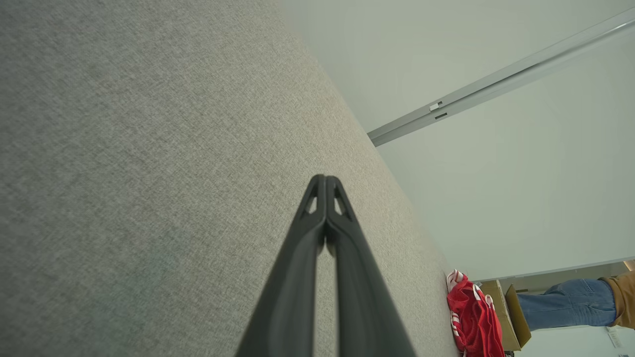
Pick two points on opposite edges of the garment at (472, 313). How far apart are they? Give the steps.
Real span ≈ 8.0 cm
Opposite edges: (451, 317), (495, 310)
Span in the image = √((495 - 451)² + (317 - 310)²) = 45 px
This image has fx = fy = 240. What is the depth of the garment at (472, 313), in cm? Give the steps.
Depth = focal length × real span / span in the image = 240 × 8.0 / 45 = 42.7 cm
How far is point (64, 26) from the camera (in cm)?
11.1
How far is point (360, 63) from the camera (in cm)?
57.9
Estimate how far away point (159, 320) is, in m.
0.109
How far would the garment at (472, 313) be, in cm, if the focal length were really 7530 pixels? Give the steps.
Depth = focal length × real span / span in the image = 7530 × 8.0 / 45 = 1338.7 cm
